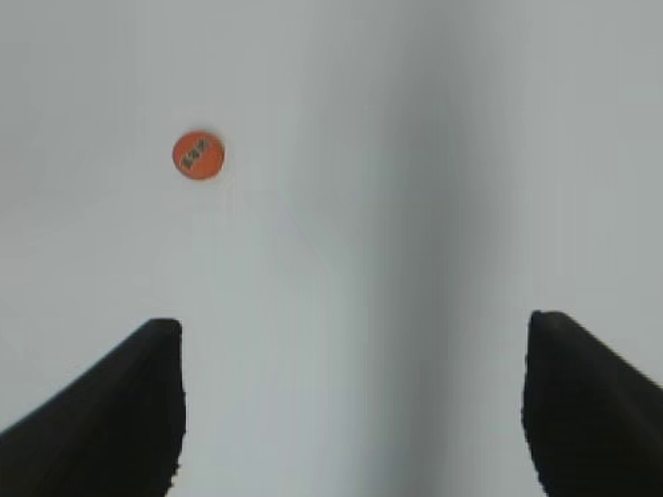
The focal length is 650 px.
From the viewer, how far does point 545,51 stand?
15.75 inches

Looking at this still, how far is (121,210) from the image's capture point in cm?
40.4

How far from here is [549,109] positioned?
40.0 cm

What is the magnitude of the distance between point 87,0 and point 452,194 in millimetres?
254

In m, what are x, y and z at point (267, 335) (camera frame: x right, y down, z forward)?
(-0.039, 0.053, 0.402)

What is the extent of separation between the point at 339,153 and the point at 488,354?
0.154m

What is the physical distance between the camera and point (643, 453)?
3.00 inches

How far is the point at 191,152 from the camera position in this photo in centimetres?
39.9

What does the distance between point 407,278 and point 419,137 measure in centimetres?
8.8

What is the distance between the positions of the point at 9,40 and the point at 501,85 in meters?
0.302

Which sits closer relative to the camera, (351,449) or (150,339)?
(150,339)

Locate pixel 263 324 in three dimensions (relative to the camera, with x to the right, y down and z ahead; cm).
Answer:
(-4.1, 4.7, 40.2)

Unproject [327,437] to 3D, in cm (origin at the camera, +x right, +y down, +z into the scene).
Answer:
(-0.2, 11.5, 40.2)

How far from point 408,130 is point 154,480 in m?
0.324

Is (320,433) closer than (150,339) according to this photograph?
No

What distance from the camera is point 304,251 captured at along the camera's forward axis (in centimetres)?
40.2

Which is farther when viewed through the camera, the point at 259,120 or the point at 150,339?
the point at 259,120

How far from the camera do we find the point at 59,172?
0.405 m

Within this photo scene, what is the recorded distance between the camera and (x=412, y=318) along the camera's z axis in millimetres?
401

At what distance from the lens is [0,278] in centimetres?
40.6

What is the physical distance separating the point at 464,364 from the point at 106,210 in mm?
237
